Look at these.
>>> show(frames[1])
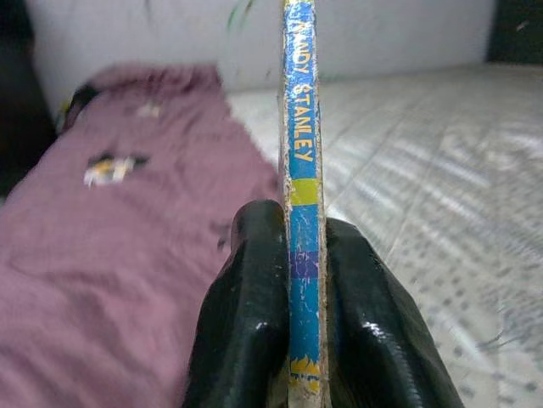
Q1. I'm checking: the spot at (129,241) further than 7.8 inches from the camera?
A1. yes

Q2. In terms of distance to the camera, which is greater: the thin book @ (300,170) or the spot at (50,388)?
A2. the spot at (50,388)

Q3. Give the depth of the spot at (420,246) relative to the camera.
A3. roughly 14.0 inches

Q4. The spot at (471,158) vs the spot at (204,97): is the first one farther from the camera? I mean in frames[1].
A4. no

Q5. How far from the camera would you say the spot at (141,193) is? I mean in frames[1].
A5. roughly 19.5 inches

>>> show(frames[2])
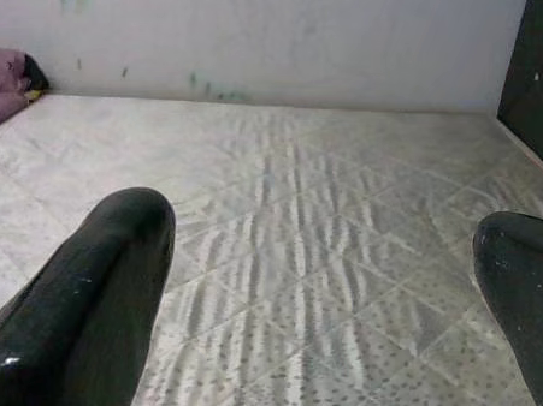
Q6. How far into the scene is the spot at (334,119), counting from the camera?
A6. roughly 50.2 inches

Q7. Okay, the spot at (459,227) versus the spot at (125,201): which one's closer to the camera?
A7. the spot at (125,201)

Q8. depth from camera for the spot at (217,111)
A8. roughly 51.0 inches

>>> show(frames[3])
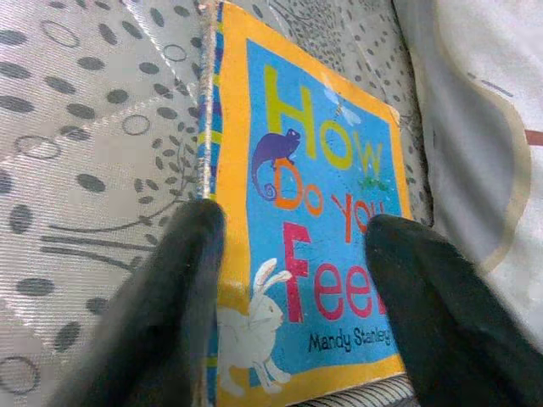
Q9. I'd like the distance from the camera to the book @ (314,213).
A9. roughly 6.6 inches

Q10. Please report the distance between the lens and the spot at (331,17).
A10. roughly 11.2 inches

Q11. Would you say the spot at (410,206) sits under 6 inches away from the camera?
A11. no

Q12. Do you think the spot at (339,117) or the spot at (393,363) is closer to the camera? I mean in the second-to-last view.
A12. the spot at (393,363)

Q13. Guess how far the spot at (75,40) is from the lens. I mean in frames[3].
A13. roughly 4.8 inches

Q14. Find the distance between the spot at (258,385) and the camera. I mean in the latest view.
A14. roughly 4.7 inches

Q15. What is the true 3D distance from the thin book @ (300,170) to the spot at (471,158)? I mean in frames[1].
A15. roughly 22.9 inches

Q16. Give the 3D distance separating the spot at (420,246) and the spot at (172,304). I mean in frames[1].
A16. roughly 9.9 inches

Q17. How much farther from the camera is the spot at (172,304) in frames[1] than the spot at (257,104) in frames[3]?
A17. 4.4 inches

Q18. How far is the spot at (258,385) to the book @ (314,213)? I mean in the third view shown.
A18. roughly 3.2 inches

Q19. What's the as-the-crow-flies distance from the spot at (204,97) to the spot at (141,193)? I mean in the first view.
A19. roughly 27.6 inches

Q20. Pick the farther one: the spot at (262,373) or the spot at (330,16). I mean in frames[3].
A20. the spot at (330,16)

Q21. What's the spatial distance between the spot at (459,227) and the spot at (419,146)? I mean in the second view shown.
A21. roughly 13.2 inches

